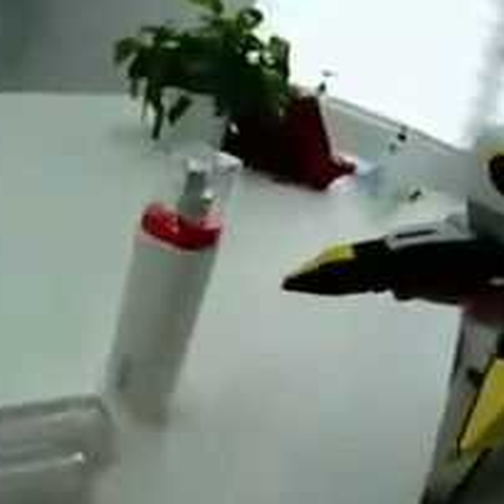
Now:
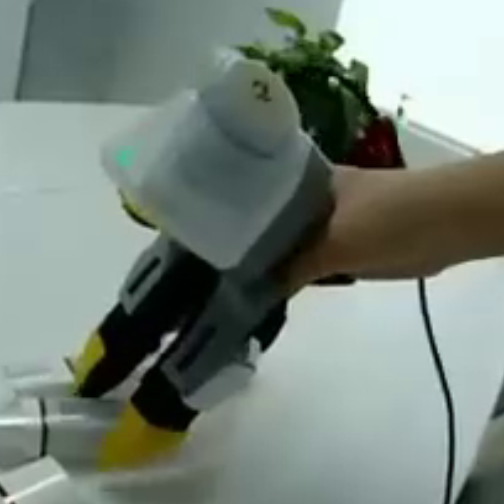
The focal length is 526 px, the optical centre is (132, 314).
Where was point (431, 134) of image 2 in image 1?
[353, 110]
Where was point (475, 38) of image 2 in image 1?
[399, 14]
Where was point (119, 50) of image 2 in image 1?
[32, 37]
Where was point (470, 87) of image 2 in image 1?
[393, 63]
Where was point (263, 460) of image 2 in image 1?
out of view
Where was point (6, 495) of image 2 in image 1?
out of view
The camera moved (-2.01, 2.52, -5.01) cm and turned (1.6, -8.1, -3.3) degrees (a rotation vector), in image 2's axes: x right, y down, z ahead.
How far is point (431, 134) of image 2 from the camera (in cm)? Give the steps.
Match in image 1: (353, 110)
Lens distortion: too large to triangulate
Depth ≈ 210.1 cm
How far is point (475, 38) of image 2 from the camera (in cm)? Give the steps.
Match in image 1: (399, 14)
Lens distortion: too large to triangulate
Depth ≈ 180.5 cm
